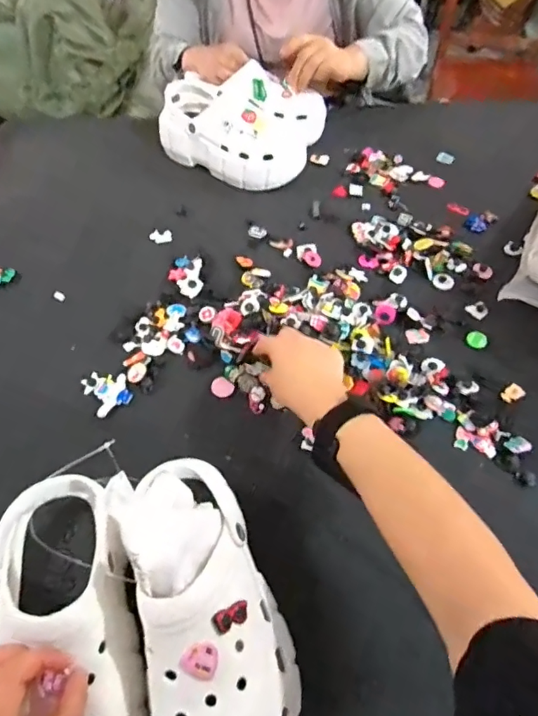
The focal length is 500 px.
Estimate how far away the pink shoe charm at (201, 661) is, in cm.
34.9
